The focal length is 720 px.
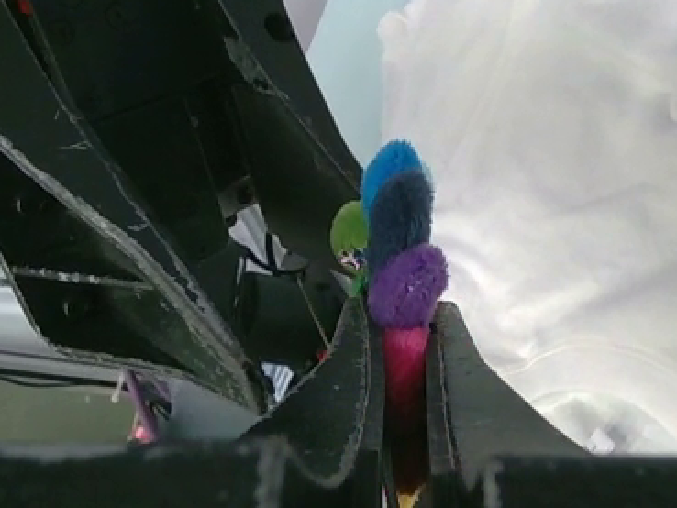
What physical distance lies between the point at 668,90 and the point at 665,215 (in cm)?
5.7

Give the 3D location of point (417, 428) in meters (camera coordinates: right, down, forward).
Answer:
(0.009, 0.021, 0.085)

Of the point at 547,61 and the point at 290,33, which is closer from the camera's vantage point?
the point at 290,33

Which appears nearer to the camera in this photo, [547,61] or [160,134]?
[160,134]

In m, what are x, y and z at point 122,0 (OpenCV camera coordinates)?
(-0.056, -0.066, 0.190)

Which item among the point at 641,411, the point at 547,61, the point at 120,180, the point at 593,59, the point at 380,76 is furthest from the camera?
the point at 380,76

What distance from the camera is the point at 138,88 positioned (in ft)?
0.648

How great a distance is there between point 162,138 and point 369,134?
1.178ft

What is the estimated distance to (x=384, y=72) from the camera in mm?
536

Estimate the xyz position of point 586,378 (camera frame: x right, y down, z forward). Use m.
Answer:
(0.109, 0.055, 0.307)

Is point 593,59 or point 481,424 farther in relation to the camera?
point 593,59

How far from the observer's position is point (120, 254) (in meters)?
0.172

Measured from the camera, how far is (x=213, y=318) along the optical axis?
0.492 ft

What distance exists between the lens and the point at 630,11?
0.329 metres

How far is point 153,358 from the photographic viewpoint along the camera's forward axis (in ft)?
0.580

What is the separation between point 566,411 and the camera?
0.313 m

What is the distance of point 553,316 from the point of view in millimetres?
334

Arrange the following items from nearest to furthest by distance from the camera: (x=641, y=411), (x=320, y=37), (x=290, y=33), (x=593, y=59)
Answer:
(x=290, y=33), (x=641, y=411), (x=593, y=59), (x=320, y=37)

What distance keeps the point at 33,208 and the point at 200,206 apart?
4.6 cm

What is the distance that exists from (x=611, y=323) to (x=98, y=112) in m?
0.221

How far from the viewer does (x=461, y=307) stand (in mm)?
397

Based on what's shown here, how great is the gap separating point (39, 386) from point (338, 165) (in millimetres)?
729

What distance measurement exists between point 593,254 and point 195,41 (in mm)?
204
